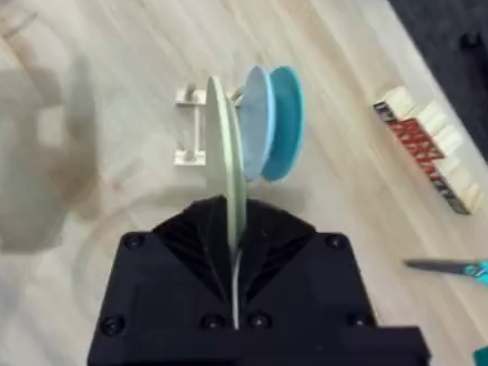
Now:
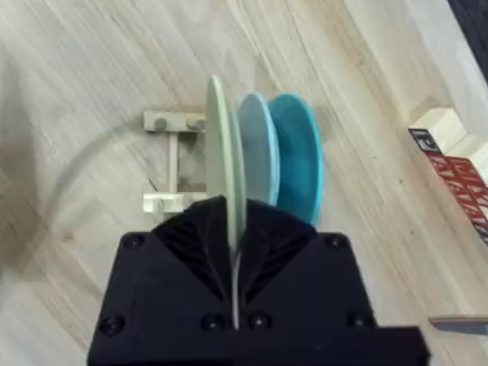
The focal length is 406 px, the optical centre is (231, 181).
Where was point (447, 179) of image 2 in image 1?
[406, 142]
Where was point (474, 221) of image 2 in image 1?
[431, 176]
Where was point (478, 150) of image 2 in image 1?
[422, 110]
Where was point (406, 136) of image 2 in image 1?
[372, 113]
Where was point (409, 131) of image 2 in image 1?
[374, 107]
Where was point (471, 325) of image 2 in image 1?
[438, 266]
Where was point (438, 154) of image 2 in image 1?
[396, 122]
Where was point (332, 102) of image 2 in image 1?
[313, 86]
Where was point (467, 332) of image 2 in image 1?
[434, 270]
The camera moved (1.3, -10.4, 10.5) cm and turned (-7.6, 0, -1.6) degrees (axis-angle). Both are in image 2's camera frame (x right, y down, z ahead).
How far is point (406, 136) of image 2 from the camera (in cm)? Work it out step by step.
Match in image 1: (372, 113)
Lens distortion: small
Without the rotation = (372, 113) rotated by (7.6, 0, 1.6) degrees = (379, 60)
Disparity in y = 60 - 136 = -76 px
Pixels from centre = 60 - 181 = -121 px
Depth = (focal length · move down - pixels from centre · move ahead) / disparity = (406 · (-10.4) - (-121) · 10.5) / (-76) = (-4222.4 - (-1270.5)) / (-76) = -2951.9 / (-76) = 38.8 cm
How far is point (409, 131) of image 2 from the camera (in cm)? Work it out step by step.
Match in image 1: (374, 107)
Lens distortion: small
Without the rotation = (374, 107) rotated by (7.6, 0, 1.6) degrees = (382, 54)
Disparity in y = 54 - 131 = -77 px
Pixels from centre = 54 - 181 = -127 px
Depth = (focal length · move down - pixels from centre · move ahead) / disparity = (406 · (-10.4) - (-127) · 10.5) / (-77) = (-4222.4 - (-1333.5)) / (-77) = -2888.9 / (-77) = 37.5 cm
